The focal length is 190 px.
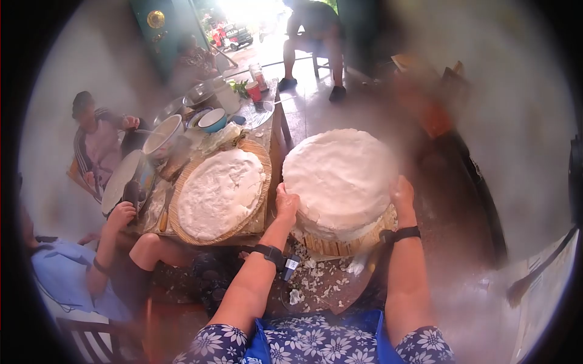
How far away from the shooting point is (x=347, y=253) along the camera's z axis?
0.583 m

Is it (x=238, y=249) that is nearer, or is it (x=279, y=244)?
(x=279, y=244)

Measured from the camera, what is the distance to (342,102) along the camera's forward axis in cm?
151.8

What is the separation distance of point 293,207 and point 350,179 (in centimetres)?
19.5

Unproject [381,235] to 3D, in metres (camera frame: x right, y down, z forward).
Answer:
(0.203, 0.135, 0.419)

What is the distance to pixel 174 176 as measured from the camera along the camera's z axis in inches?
26.17

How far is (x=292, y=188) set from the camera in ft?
1.863

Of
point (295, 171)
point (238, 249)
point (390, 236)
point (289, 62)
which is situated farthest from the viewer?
point (289, 62)

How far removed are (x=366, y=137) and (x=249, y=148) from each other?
416 millimetres

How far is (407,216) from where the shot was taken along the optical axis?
0.376 meters

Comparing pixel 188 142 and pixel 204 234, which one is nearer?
pixel 204 234

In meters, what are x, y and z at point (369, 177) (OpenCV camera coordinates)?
(0.208, -0.012, 0.534)

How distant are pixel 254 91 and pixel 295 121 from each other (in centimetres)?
64.9

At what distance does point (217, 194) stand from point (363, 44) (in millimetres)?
2343

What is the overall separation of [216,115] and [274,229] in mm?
582

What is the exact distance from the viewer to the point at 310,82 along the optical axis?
5.912ft

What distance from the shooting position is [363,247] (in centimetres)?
58.6

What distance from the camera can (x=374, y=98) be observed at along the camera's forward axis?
5.055 ft

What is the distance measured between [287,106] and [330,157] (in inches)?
46.61

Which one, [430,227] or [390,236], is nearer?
[390,236]

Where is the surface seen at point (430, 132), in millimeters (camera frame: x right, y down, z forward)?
(761, -284, 866)

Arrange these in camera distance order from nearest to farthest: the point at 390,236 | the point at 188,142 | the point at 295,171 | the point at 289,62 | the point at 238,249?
1. the point at 390,236
2. the point at 238,249
3. the point at 295,171
4. the point at 188,142
5. the point at 289,62

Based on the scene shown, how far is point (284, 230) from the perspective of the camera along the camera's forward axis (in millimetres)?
432
